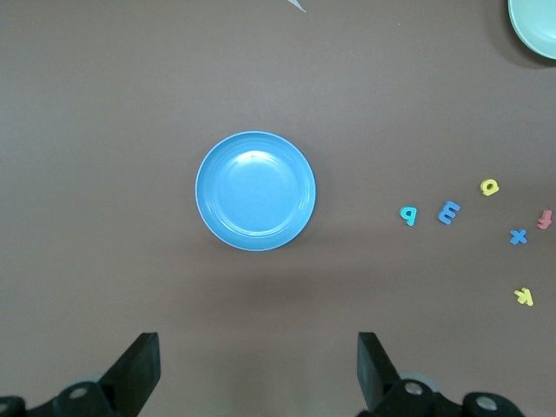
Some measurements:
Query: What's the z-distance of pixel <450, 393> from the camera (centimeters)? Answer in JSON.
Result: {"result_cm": 63}
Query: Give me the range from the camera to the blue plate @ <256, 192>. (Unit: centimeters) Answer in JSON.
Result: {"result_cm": 57}
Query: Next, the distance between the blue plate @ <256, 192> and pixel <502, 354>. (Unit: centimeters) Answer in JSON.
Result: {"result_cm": 54}
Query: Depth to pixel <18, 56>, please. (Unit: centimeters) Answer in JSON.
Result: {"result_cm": 55}
